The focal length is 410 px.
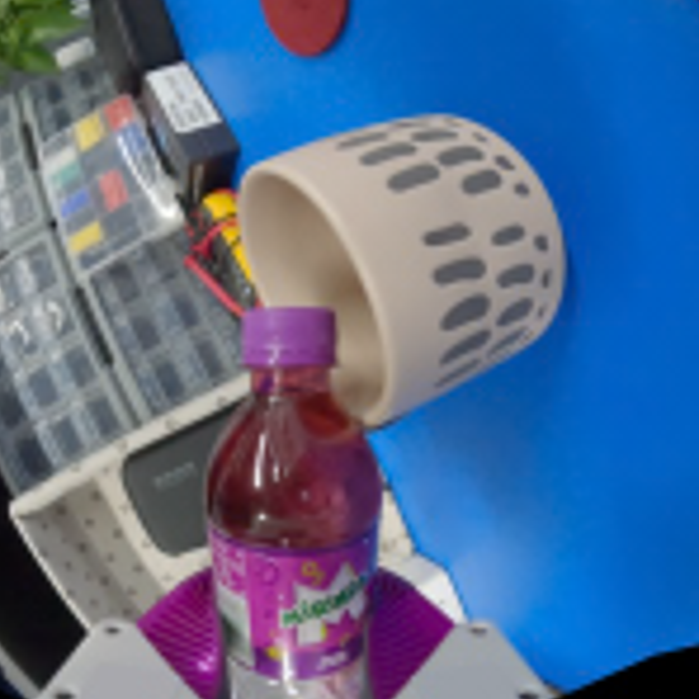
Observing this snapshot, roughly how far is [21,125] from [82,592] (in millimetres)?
601

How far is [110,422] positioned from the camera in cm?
38.7

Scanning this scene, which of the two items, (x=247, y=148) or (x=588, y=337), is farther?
(x=247, y=148)

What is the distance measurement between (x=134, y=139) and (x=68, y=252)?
0.496 feet

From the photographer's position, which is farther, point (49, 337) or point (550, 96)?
point (49, 337)

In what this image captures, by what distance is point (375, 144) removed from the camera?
0.386ft

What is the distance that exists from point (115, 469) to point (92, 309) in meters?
0.180

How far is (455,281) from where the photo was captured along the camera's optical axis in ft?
0.356

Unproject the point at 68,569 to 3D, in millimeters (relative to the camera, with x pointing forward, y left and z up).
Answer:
(291, 270, -210)

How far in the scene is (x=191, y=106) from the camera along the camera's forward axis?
1.077 ft

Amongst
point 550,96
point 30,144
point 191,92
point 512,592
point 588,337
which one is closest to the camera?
point 550,96

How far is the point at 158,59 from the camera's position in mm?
311

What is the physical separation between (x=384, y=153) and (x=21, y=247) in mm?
464

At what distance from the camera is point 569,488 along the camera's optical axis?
18.5 centimetres

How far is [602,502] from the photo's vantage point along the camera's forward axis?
6.47 inches

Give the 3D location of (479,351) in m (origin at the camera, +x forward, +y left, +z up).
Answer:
(0.126, -0.041, 0.000)

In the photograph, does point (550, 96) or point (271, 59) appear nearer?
point (550, 96)

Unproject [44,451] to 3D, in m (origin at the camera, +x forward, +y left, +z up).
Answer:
(0.351, 0.329, -0.103)

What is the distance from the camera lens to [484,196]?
0.113m

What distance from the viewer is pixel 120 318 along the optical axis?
15.88 inches

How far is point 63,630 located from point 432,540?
47.6 centimetres

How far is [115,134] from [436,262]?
1.420ft

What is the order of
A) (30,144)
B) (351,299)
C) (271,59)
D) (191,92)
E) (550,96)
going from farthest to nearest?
(30,144), (191,92), (271,59), (351,299), (550,96)
